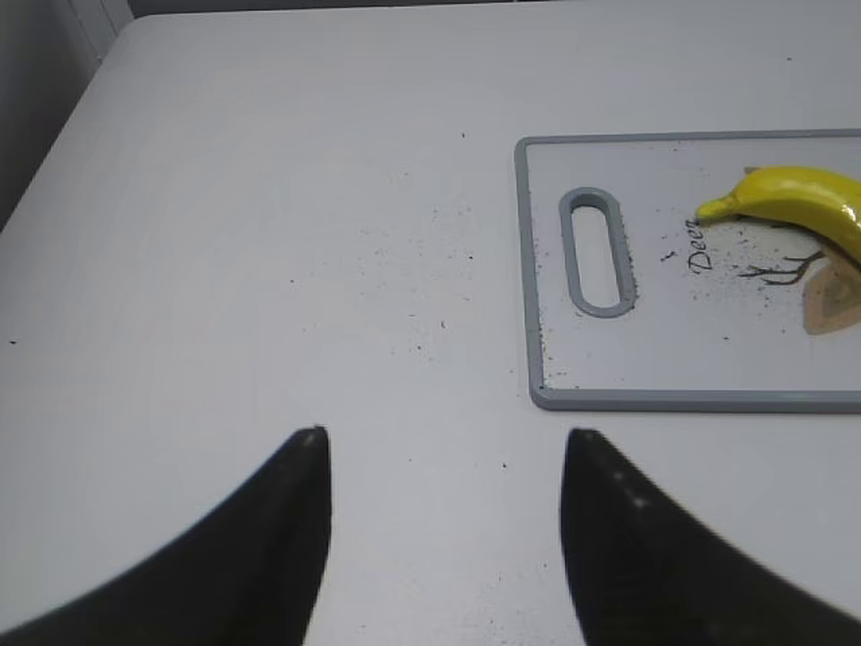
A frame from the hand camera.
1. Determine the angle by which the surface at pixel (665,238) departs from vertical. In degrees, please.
~89°
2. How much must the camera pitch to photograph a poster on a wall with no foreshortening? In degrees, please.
~54°
